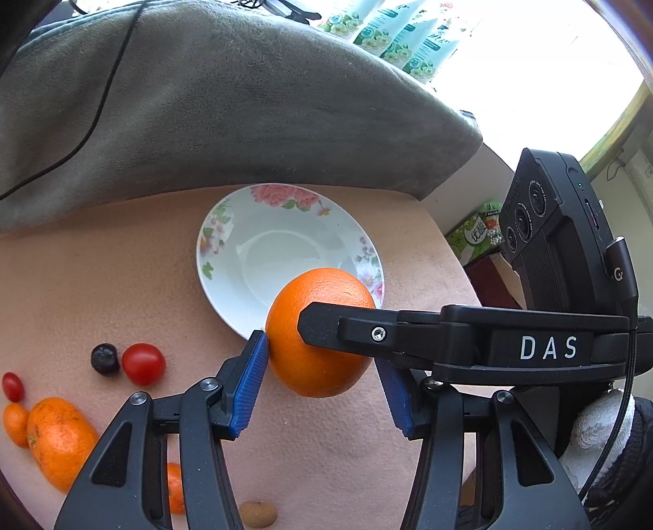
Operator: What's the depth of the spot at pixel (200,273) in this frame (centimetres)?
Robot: 16.5
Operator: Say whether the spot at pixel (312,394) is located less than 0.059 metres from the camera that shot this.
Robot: No
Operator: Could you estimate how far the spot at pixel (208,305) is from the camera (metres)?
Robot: 0.186
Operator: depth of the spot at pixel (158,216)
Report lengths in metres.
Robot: 0.197
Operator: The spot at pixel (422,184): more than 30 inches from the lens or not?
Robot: No
